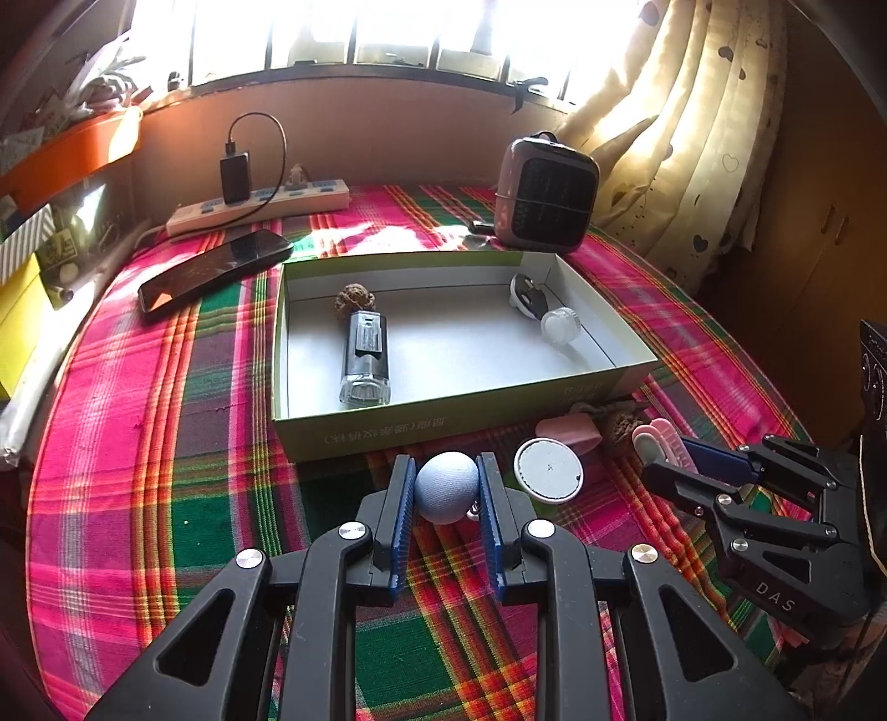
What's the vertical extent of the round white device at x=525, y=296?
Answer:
3 centimetres
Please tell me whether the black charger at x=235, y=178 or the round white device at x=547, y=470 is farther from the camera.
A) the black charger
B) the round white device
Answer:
A) the black charger
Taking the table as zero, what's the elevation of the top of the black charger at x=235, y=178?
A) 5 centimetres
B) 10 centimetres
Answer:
B) 10 centimetres
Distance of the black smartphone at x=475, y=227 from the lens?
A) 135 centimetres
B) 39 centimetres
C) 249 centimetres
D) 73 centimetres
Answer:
B) 39 centimetres
